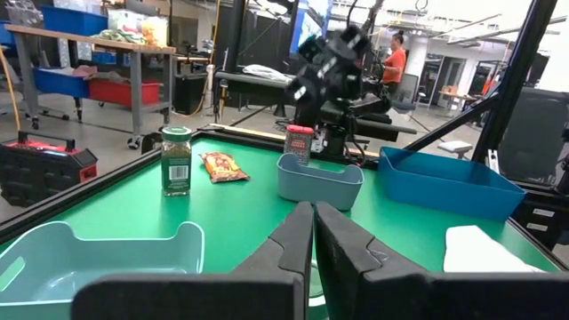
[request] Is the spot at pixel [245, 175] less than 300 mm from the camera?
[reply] No
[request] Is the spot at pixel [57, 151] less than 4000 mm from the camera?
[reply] Yes
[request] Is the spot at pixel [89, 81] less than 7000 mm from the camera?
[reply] Yes
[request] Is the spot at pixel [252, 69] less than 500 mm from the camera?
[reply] No
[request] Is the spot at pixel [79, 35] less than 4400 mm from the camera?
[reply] Yes
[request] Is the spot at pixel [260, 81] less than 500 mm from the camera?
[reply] No
